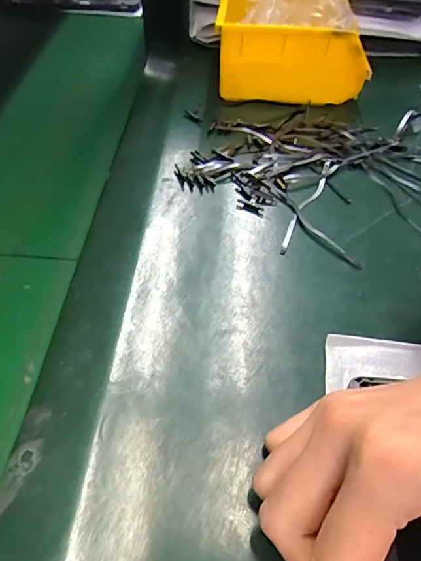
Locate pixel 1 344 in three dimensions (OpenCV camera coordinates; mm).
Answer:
(-128, 39, 274)

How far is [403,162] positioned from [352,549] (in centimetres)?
32.5

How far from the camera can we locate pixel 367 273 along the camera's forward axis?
31.1cm

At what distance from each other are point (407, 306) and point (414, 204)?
0.350ft

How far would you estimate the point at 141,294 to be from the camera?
289mm

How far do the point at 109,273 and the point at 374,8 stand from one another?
0.410 meters

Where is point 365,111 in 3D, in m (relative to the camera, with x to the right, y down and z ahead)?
(0.183, -0.201, 0.554)

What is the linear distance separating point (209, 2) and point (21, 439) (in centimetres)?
44.3

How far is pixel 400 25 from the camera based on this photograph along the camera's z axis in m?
0.488

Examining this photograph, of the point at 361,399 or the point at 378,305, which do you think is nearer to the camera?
the point at 361,399

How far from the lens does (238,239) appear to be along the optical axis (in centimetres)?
32.7

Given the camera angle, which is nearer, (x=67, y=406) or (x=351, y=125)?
(x=67, y=406)

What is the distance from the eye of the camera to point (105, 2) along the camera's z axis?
597 mm

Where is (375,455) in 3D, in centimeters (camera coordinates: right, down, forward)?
(5.6, 6.0, 15.9)

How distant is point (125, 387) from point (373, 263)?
18.4cm

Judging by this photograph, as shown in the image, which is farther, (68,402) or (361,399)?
(68,402)

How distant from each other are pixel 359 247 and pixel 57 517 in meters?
0.250

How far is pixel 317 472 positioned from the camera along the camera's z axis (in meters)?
0.182

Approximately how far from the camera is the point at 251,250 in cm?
32.2

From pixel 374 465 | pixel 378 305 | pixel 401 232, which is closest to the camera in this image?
pixel 374 465

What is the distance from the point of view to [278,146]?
0.398 m

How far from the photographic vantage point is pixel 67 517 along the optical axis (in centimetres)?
20.6

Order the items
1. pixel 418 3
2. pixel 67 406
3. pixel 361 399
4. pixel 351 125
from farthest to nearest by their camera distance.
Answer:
pixel 418 3 → pixel 351 125 → pixel 67 406 → pixel 361 399
